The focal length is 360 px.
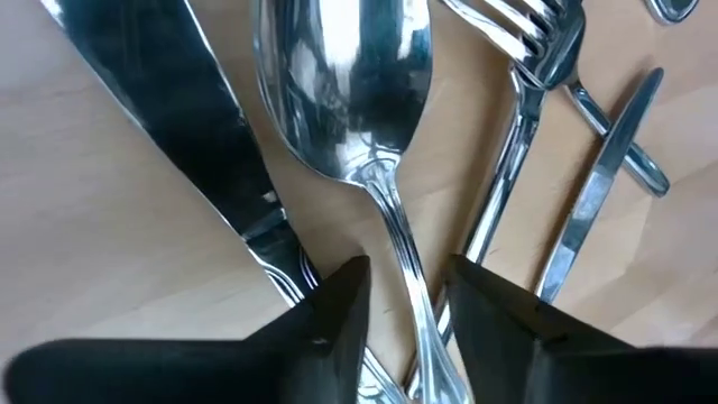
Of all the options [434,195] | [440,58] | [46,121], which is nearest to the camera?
[46,121]

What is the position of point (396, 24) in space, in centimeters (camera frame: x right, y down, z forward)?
(0.7, -3.7, 7.3)

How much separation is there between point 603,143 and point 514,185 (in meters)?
0.045

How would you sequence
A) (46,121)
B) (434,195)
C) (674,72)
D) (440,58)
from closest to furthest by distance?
(46,121) < (440,58) < (434,195) < (674,72)

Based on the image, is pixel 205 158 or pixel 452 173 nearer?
pixel 205 158

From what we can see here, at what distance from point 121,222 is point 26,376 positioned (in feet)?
0.136

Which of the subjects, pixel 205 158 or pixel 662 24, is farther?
pixel 662 24

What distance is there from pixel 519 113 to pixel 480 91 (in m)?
0.018

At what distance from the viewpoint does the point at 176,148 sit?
0.223 feet

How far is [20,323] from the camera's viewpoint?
71mm

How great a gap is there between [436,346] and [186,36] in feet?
0.358

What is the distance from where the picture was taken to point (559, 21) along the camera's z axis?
0.300 feet

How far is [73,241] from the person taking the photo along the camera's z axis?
7.0cm

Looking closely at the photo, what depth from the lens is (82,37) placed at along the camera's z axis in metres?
0.056

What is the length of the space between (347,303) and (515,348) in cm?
3.2

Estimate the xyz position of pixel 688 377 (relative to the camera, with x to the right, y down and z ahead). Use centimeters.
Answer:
(3.1, 1.6, 3.4)

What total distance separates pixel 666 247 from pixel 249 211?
23.2 centimetres

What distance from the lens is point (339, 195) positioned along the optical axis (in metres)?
0.089

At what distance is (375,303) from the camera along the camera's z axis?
11.4cm

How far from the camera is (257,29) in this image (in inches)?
2.57

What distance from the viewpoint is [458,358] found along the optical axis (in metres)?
0.137

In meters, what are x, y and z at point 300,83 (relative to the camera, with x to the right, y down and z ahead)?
(-0.012, -0.024, 0.070)
